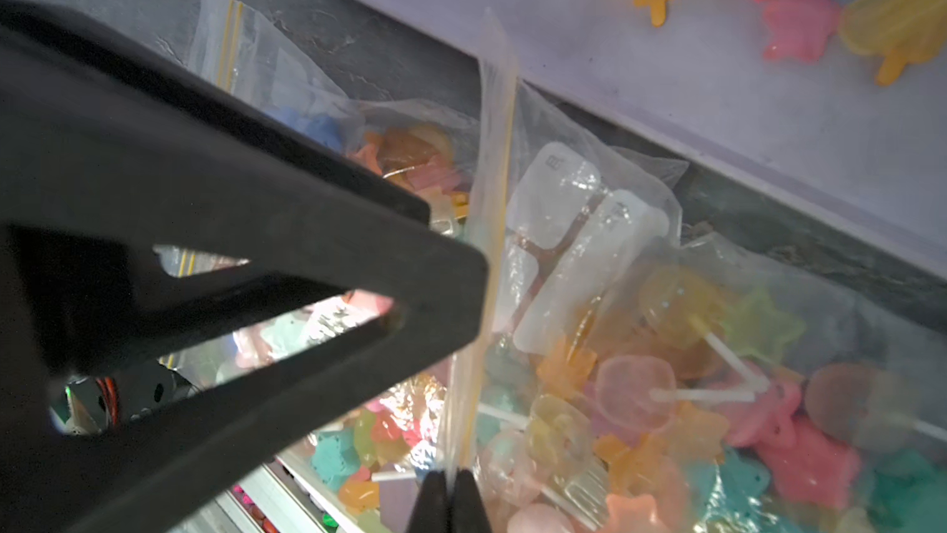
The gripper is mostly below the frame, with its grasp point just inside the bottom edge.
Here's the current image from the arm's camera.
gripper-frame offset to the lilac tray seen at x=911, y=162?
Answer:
right by 12.9 centimetres; up by 5.9 centimetres; forward by 5.3 centimetres
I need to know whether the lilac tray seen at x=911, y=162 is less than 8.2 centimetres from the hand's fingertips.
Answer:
no
